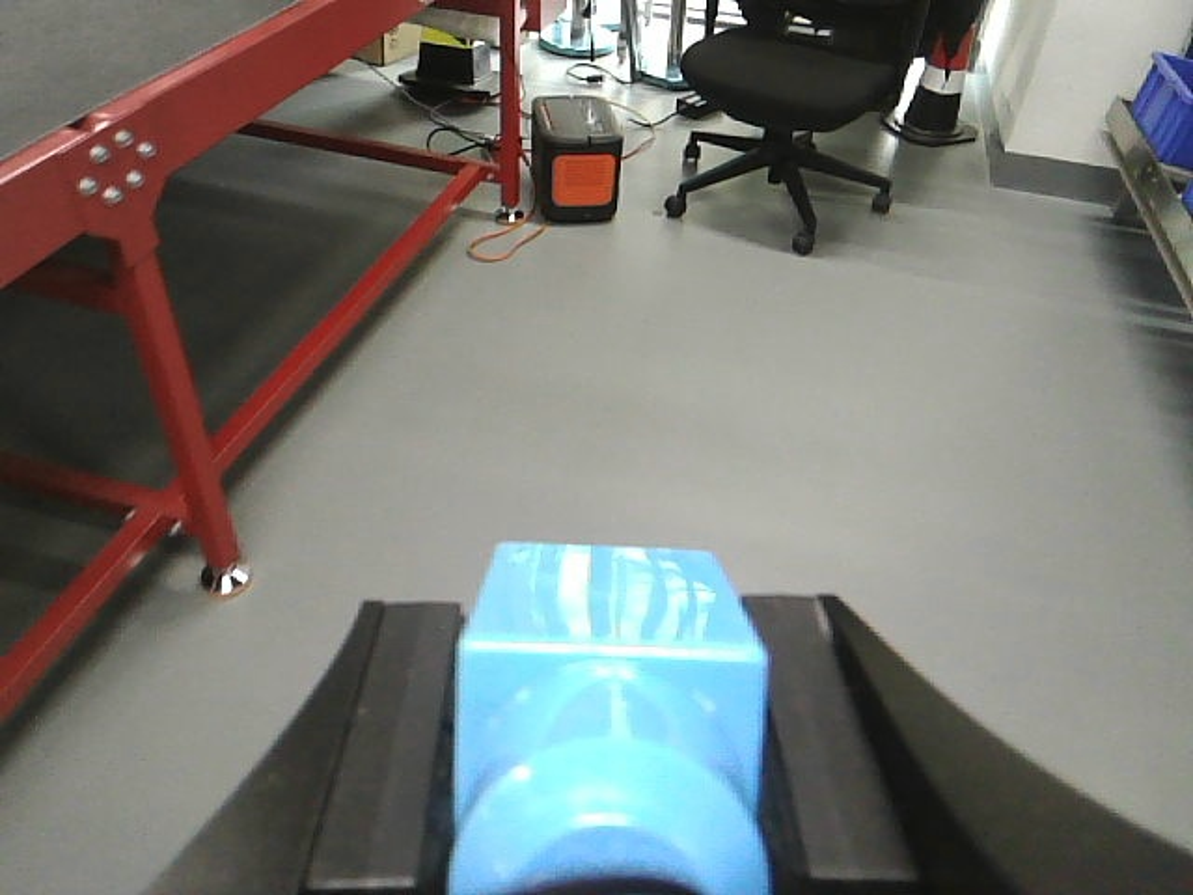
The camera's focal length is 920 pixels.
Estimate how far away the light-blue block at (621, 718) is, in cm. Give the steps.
Actual span ≈ 3.0 cm
Edge pixels: (457, 718), (765, 718)
Span in the image = 765 - 457 = 308 px
Distance from the camera = focal length · actual span / span in the image = 920 · 3.0 / 308 = 9.0 cm
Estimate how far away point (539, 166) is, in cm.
241.6
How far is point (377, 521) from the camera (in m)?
1.627
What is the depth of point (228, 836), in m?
0.077
